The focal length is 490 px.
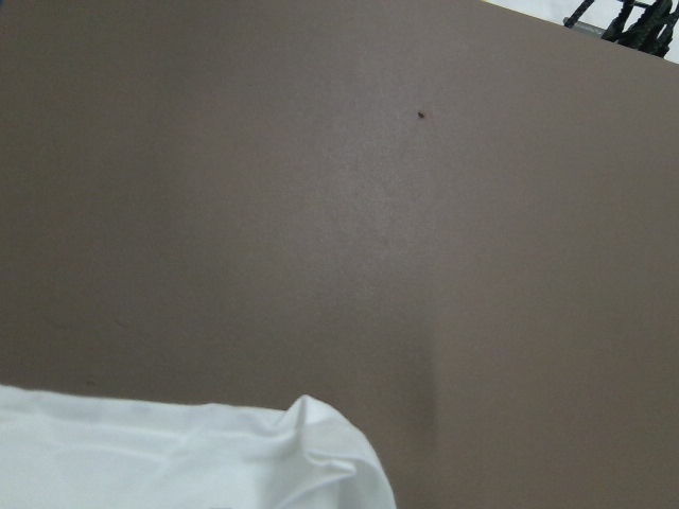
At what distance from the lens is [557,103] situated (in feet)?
0.834

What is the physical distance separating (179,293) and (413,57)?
6.12 inches

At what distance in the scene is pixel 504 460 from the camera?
192mm

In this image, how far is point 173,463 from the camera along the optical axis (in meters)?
0.148

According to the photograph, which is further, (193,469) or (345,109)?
(345,109)

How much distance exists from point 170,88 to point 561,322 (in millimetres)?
195

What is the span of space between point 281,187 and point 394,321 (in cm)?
7.1

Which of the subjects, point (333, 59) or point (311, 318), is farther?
point (333, 59)

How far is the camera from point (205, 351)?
0.174 meters

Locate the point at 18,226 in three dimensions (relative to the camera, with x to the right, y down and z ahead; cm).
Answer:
(-11.2, -0.9, 17.0)

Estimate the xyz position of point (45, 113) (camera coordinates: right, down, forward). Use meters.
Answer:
(-0.111, -0.052, 0.183)

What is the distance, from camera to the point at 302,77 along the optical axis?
0.713ft

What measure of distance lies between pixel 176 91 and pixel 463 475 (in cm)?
18.8

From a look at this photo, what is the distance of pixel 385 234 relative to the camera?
206 mm

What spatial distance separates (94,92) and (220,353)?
0.112 m

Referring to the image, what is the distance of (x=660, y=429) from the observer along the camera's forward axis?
21.6cm

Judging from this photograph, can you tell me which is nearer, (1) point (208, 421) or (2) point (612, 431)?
(1) point (208, 421)

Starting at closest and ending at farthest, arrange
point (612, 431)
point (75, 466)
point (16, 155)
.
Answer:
point (75, 466) < point (16, 155) < point (612, 431)

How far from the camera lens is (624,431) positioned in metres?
0.211

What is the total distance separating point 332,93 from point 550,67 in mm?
125

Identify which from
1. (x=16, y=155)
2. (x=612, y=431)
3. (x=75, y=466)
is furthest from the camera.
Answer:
(x=612, y=431)

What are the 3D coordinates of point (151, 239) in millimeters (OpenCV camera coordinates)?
(-70, -5, 180)

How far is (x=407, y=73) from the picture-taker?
234mm
